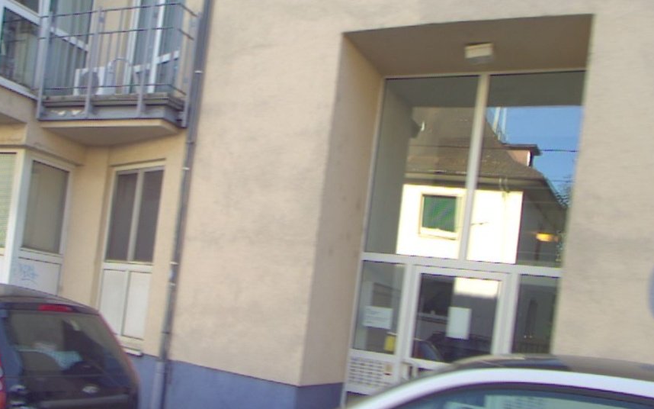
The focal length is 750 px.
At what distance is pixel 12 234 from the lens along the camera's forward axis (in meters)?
8.70

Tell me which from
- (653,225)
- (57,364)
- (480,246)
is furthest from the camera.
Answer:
(480,246)

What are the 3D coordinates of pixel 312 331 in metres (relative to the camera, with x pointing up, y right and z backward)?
(-1.17, -0.15, -7.23)

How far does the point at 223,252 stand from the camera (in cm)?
776

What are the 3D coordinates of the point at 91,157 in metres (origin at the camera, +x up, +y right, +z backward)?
(0.61, -3.09, -9.65)

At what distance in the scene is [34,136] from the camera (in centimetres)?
880

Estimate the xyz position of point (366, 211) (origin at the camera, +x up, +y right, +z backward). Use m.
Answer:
(-0.09, 0.40, -8.40)

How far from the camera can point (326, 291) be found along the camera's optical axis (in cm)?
751

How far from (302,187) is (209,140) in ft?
4.54

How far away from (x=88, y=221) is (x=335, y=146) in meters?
3.76

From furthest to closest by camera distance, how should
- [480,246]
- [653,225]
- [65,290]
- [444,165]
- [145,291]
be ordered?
[444,165], [480,246], [65,290], [145,291], [653,225]

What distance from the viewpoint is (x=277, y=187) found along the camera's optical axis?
752cm

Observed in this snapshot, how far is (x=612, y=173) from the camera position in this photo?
641cm

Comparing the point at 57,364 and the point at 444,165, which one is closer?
the point at 57,364

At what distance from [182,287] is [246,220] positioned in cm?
109

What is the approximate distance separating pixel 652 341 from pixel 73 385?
441cm

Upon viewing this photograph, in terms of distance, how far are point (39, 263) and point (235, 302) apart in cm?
312

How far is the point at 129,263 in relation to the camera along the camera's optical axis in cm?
888

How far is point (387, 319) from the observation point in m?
8.13

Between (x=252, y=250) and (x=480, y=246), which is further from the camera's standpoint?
(x=480, y=246)

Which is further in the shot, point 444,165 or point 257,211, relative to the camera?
point 444,165

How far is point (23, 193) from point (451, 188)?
677 centimetres

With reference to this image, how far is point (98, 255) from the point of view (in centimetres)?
936
